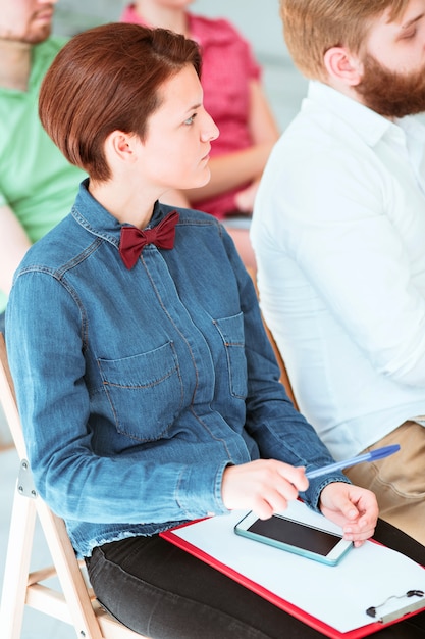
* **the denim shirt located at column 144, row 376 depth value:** 1.84 meters
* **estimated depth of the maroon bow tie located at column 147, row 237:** 1.89 meters
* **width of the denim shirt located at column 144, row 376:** 0.46 meters
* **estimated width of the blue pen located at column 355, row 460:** 0.01 meters
